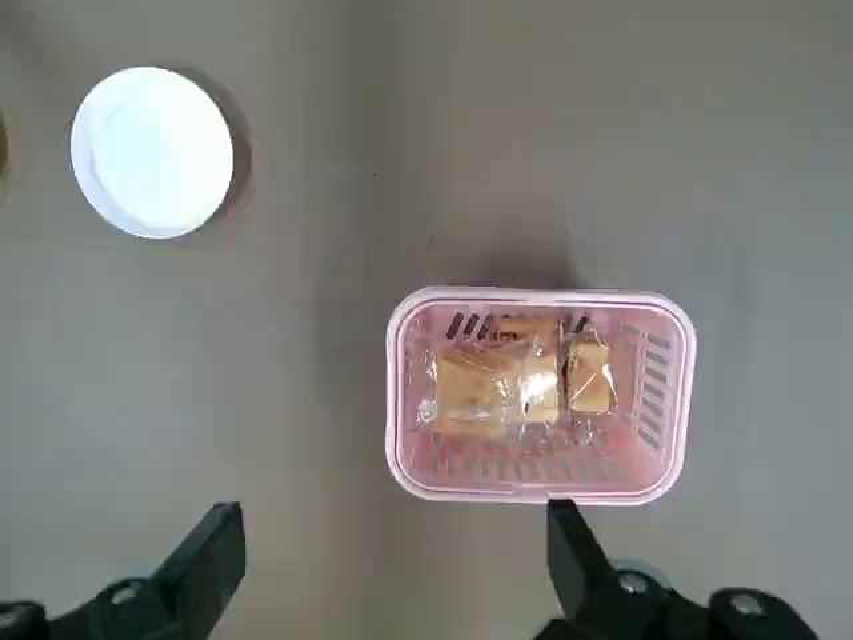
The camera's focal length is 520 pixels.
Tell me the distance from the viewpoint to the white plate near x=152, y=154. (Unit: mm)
588 millimetres
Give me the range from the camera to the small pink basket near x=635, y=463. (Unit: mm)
496 millimetres
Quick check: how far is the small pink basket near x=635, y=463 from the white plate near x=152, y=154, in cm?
61.9 centimetres
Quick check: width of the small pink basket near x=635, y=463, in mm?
263 millimetres
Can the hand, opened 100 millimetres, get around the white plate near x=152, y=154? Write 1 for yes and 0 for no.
0
